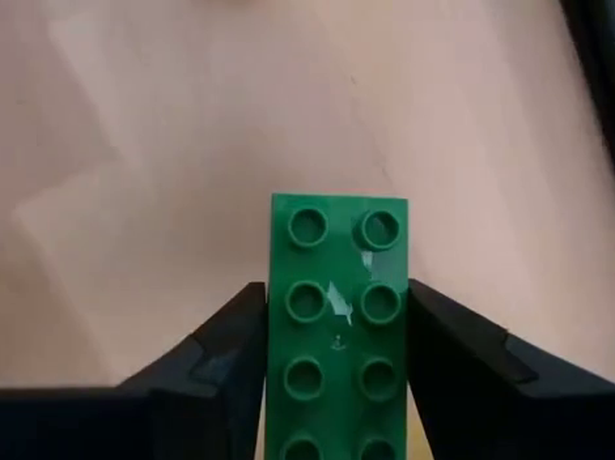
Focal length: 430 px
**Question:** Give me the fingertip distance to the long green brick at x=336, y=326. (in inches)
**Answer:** That's about 0.7 inches.

